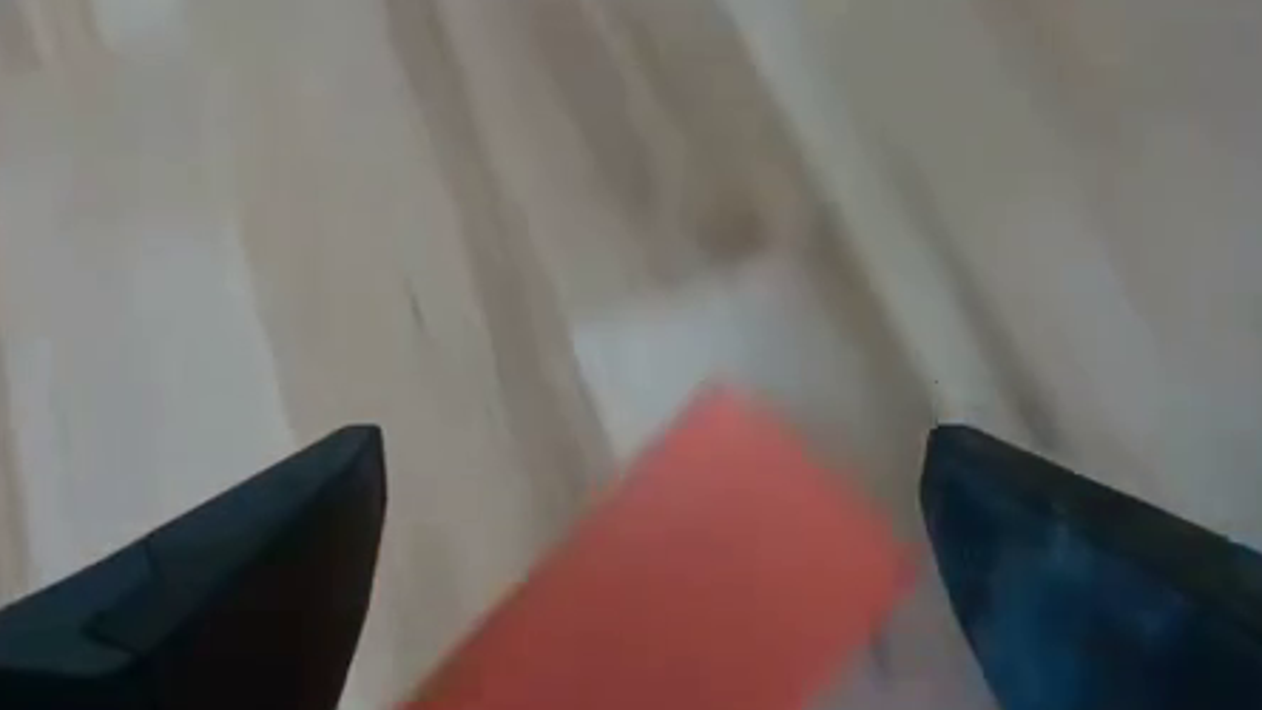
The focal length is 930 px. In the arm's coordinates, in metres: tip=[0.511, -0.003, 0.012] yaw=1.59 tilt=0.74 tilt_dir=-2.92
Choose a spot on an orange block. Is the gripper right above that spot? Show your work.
Orange block: pixel (609, 705)
Spot straight below the gripper: (678, 500)
Gap right in the picture ≈ -0.006 m
Gap up in the picture ≈ -0.026 m
Picture right, in the arm's axes = (cos(yaw), sin(yaw)) = (cos(1.59), sin(1.59)) = (-0.019, 1.000)
Picture up, in the arm's axes = (-sin(yaw), cos(yaw)) = (-1.000, -0.019)
Move = gap right × picture right + gap up × picture up = -0.006 × (-0.019, 1.000) + (-0.026) × (-1.000, -0.019) = (0.026, -0.006) m
Goal = tip + move = (0.511, -0.003) + (0.026, -0.006) = (0.537, -0.009) m
Distance to move = √(0.026² + (-0.006)²) = 0.027 m
Lined up (within 0.02 m)? 0.027 ≥ 0.02, so no
